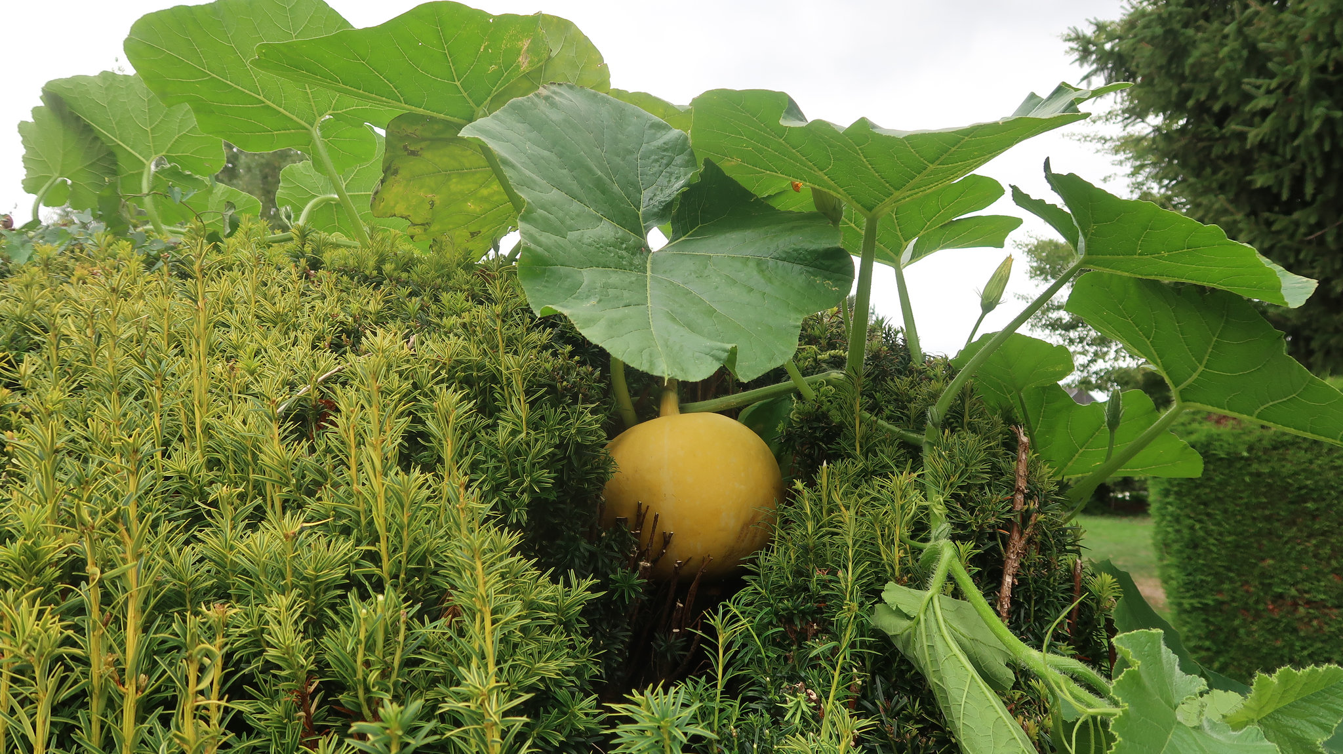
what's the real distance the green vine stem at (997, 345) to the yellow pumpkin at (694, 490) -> about 0.334 m
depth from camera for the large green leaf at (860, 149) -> about 0.788 m
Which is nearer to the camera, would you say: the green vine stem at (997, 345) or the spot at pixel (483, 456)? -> the spot at pixel (483, 456)
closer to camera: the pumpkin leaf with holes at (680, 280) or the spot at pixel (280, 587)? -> the spot at pixel (280, 587)
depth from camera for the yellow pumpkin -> about 0.809 m
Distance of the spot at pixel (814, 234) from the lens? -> about 0.838 m
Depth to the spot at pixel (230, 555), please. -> about 0.497 m
